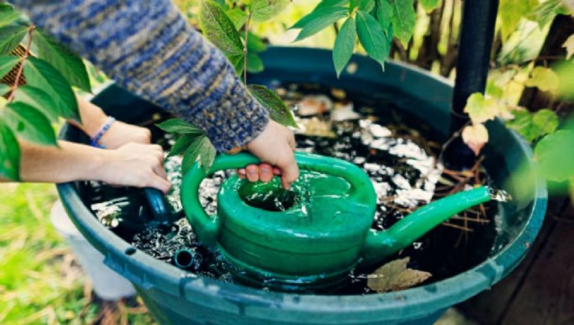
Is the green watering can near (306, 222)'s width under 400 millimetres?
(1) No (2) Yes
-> 2
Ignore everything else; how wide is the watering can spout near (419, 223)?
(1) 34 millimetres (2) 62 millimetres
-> 1
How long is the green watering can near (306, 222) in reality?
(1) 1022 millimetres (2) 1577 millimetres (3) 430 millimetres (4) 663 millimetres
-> 3
